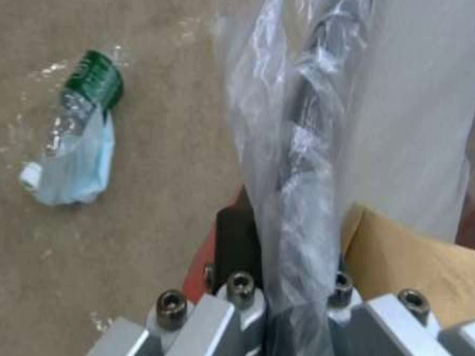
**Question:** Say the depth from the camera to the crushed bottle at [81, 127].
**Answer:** Somewhere near 39.7 cm.

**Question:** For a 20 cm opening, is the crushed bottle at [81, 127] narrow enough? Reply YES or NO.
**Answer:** YES

